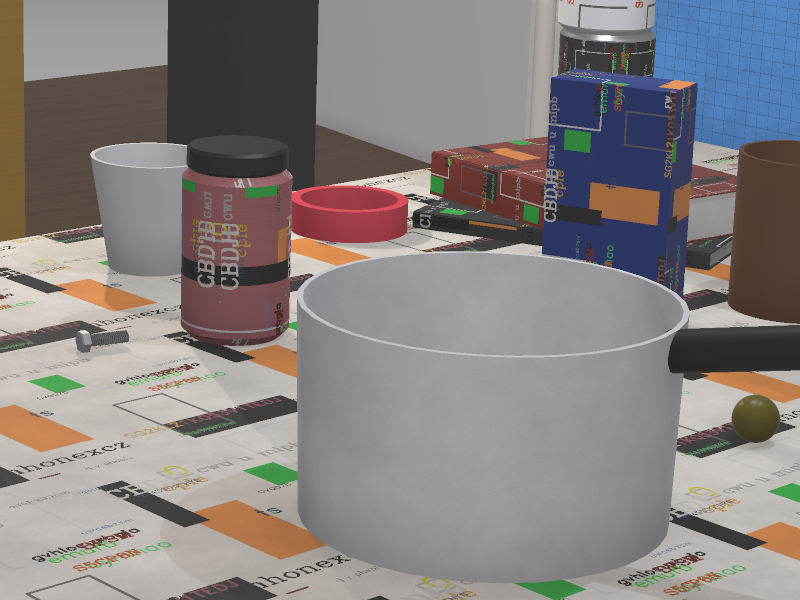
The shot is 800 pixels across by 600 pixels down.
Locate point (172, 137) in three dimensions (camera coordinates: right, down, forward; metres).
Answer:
(-0.414, -0.295, 4.225)

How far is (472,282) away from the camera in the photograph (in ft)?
4.21

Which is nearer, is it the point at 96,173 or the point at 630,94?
the point at 630,94

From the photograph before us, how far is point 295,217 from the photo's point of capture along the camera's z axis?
1.78 metres

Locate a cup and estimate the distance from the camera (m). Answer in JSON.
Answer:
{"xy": [141, 206], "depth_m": 1.624}

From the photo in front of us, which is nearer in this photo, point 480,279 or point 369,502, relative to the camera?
point 369,502

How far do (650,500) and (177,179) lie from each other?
57.4cm

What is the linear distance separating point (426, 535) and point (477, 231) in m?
0.69

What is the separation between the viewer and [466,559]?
1.12 metres

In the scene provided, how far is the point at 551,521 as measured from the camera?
3.669 feet

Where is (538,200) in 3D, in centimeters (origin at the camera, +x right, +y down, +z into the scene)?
(10.5, -7.6, 176.8)

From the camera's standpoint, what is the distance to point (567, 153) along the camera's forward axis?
154.4 cm

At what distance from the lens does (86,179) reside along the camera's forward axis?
18.135ft

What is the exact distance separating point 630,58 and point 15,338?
0.55 meters

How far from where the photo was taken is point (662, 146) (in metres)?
1.51

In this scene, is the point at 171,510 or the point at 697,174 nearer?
the point at 171,510

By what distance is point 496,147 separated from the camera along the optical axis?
188.7cm

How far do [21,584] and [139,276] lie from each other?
56.5cm
